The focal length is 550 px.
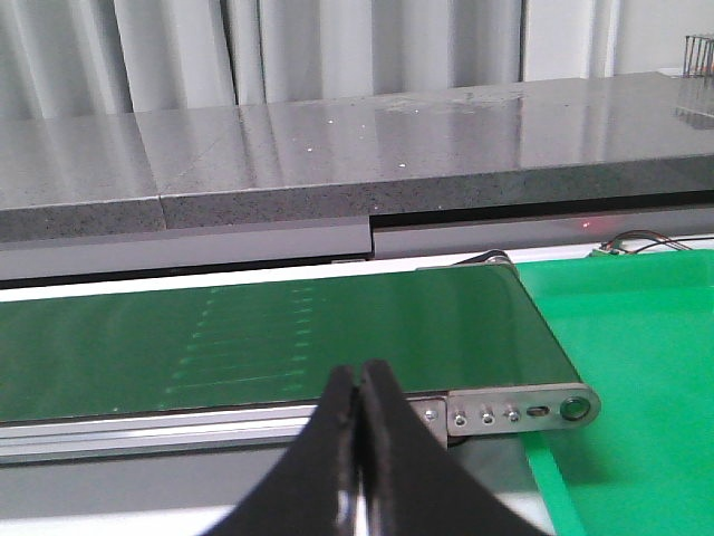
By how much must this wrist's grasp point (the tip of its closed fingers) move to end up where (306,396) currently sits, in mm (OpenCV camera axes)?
(-29, 47, 188)

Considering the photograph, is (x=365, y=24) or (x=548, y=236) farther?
(x=365, y=24)

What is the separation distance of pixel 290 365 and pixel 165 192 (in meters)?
0.340

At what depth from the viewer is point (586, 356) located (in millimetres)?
425

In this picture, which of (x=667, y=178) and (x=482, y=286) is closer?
(x=482, y=286)

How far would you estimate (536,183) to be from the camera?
0.580 metres

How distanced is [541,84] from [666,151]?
535mm

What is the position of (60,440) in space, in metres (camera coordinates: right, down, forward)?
(-0.162, 0.102, 0.306)

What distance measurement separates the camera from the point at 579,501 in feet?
1.008

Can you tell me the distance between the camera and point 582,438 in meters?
0.349

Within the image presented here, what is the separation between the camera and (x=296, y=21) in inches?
45.01

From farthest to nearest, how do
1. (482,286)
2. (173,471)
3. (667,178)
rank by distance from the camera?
(667,178)
(482,286)
(173,471)

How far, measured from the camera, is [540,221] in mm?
614

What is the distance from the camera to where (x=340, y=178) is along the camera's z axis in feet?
1.974

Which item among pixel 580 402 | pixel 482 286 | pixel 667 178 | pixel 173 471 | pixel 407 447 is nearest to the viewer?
pixel 407 447

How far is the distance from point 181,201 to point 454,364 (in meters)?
0.380

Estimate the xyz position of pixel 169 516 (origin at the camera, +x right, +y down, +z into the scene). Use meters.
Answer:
(-0.109, 0.154, 0.326)

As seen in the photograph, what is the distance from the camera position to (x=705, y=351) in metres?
0.420

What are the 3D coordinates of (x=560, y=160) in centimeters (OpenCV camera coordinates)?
(22.2, -10.1, 59.2)

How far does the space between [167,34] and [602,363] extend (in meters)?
1.082

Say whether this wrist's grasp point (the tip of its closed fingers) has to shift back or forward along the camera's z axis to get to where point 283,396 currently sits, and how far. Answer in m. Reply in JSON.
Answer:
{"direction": "forward", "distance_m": 0.190}

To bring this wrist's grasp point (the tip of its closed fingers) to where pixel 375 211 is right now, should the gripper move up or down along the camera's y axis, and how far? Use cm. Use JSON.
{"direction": "up", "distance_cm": 7.9}

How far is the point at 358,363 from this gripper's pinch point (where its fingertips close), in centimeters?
21.5

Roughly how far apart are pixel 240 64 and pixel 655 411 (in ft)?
3.401

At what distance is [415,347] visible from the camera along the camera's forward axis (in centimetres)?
33.9

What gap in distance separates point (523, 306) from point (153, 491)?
0.266 meters

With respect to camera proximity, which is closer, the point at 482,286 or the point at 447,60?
the point at 482,286
